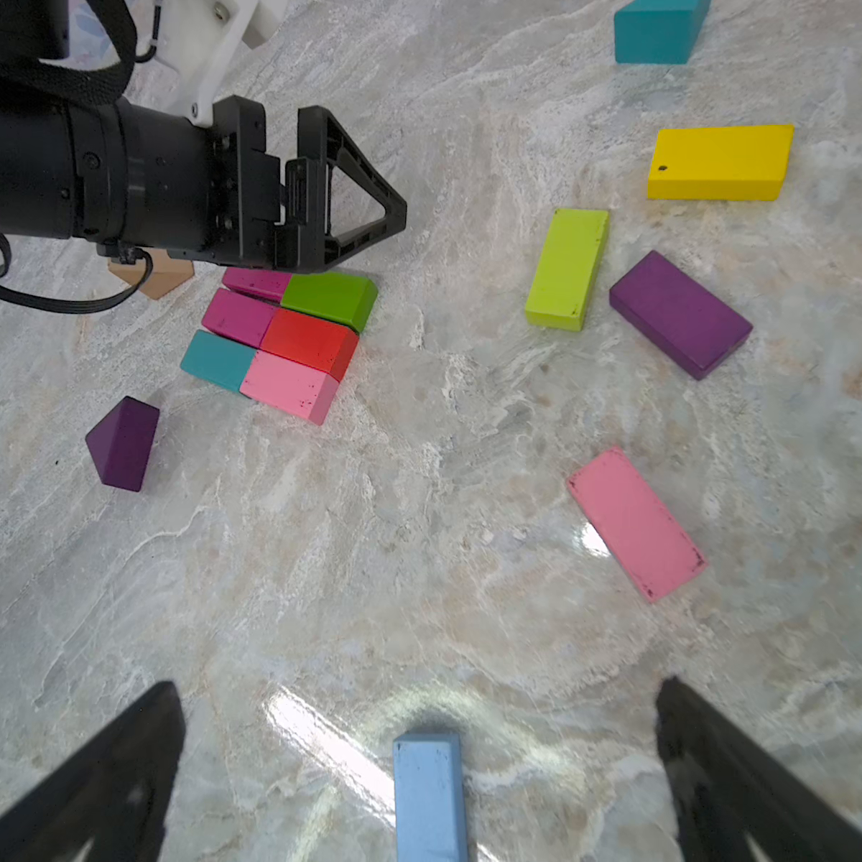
Should the end effector go left or right so it's aligned with the loose pink brick located at (636, 524)? -> right
If the end effector travels 28 mm straight along where it's pointed, does it stop short of the blue brick located at (428, 795)? Yes or no? -> yes
What left-right and up-down translation of the end effector aligns it with the blue brick located at (428, 795), leaving depth alone? In millimeters, please. -> left: 0; down: 139
What's the approach distance from the fingertips to the loose pink brick located at (636, 524)? In millimeters, please. -> 111
